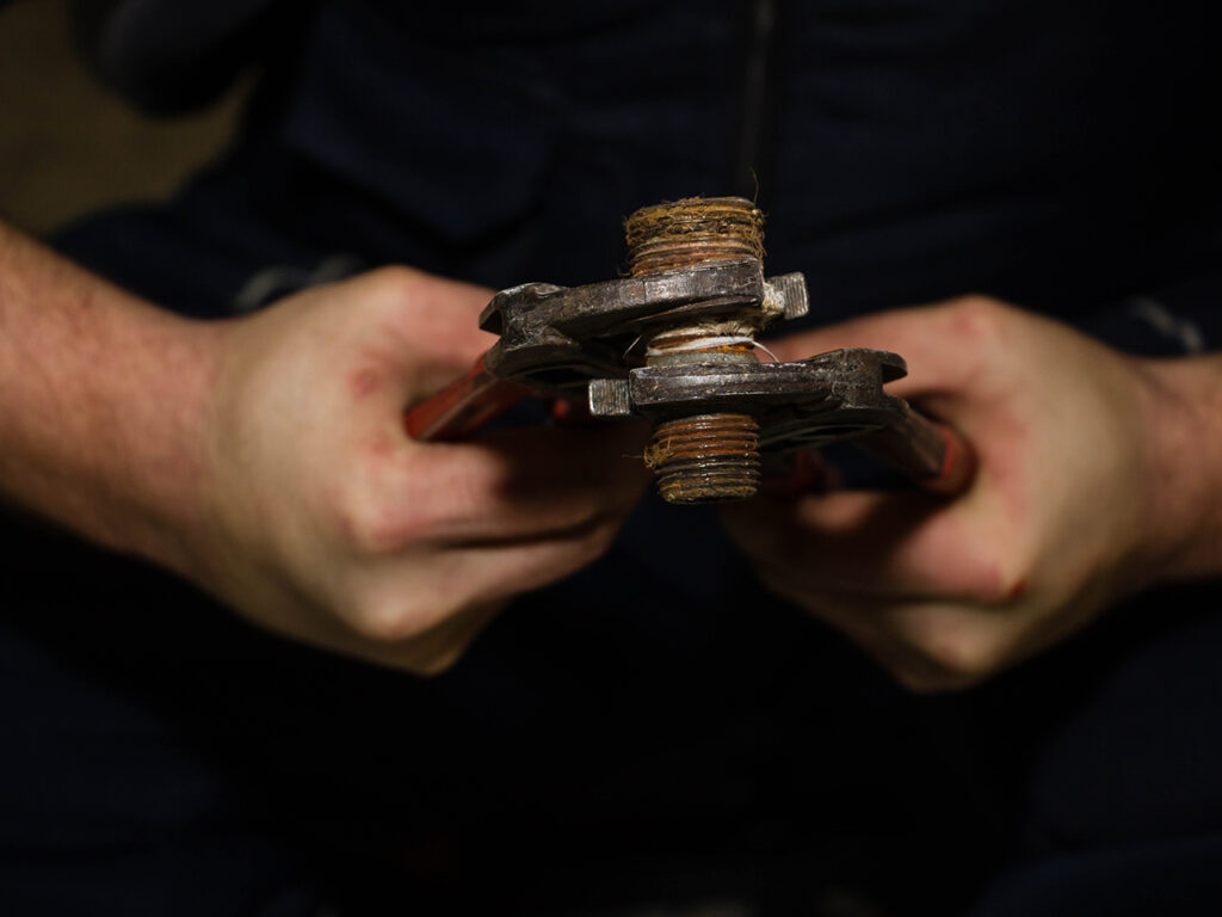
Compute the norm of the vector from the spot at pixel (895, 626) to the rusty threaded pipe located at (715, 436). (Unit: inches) about 6.3 in
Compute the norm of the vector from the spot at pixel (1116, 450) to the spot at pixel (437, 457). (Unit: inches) about 7.2 in
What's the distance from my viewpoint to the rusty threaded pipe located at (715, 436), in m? about 0.314 m
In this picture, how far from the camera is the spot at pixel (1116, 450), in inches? about 17.2 in
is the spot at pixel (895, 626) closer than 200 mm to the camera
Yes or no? no
